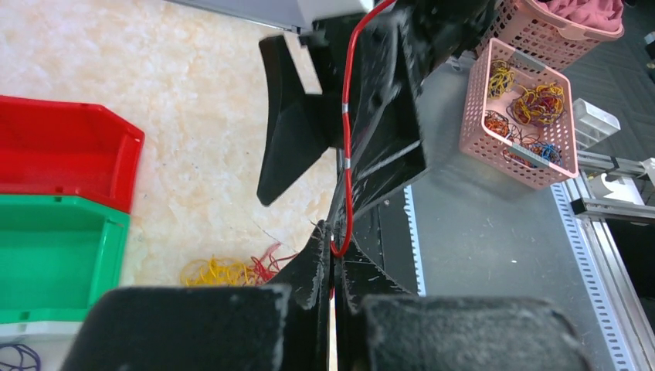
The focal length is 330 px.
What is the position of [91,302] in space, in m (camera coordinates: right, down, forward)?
(-0.246, 0.119, 0.336)

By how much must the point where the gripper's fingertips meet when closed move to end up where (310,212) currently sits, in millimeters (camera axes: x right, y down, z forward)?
(-34, 21, 360)

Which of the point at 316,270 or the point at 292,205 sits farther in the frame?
the point at 292,205

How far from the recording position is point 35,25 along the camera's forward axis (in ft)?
1.66

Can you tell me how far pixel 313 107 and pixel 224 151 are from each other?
0.29 m

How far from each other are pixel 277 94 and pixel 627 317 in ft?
2.48

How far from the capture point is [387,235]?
52.8 centimetres

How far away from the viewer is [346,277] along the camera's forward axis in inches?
3.30

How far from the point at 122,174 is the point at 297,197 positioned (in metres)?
0.23

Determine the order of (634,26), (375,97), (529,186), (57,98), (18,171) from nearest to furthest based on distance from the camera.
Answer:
(375,97)
(18,171)
(57,98)
(529,186)
(634,26)

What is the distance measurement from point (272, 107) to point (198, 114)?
1.063 ft

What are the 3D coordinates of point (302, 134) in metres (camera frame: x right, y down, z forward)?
(-0.024, -0.040, 0.266)

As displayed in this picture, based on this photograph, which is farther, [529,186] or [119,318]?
[529,186]

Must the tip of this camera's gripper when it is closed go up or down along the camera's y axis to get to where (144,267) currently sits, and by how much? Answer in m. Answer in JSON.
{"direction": "down", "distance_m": 0.082}

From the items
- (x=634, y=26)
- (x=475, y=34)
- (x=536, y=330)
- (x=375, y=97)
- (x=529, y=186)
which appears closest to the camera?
(x=536, y=330)

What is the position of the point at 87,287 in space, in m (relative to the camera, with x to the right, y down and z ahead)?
(-0.280, 0.117, 0.376)

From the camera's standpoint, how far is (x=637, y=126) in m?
2.64

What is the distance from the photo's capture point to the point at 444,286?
1.710ft

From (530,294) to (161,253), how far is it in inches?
22.95

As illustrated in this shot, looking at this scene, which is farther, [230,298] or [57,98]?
[57,98]

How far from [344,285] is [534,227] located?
26.87 inches

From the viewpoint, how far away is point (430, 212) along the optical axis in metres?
0.58

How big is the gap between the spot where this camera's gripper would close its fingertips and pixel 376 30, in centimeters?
10.5

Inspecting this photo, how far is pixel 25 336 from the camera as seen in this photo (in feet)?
0.97

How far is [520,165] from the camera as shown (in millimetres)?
631

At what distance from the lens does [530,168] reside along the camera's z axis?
632mm

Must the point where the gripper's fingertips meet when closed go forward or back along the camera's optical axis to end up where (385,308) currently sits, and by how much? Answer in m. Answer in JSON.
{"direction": "back", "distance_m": 0.117}
